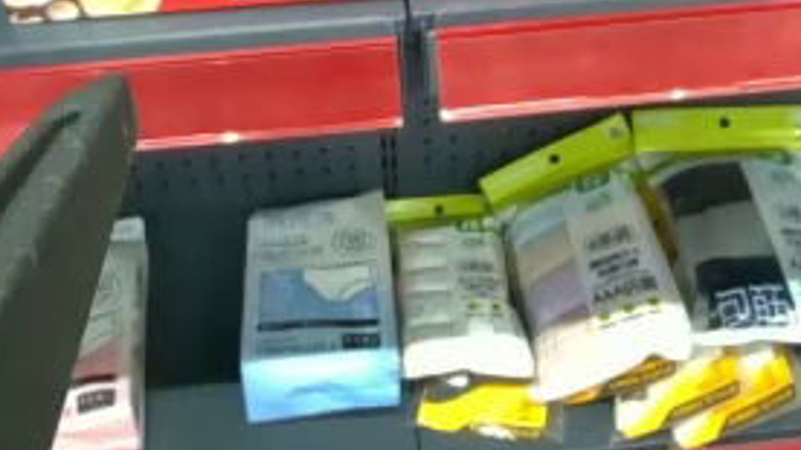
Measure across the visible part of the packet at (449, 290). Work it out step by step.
True size: about 9.1 cm
Opposite edges: (399, 296), (505, 284)
Apparent size = sqrt((505 - 399)^2 + (296 - 284)^2) = 107 px
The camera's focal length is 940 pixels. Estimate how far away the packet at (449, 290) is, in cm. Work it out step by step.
Distance = focal length * true size / apparent size = 940 * 9.1 / 107 = 79.9 cm
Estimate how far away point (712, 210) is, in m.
0.82
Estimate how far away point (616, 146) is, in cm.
85.4
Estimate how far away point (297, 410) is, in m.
0.75
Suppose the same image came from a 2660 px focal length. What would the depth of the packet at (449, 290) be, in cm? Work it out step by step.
Distance = focal length * true size / apparent size = 2660 * 9.1 / 107 = 226.2 cm
